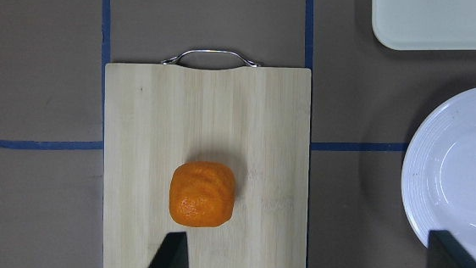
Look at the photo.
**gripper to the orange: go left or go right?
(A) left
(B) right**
(A) left

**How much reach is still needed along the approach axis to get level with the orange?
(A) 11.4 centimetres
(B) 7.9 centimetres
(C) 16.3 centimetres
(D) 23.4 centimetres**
(D) 23.4 centimetres

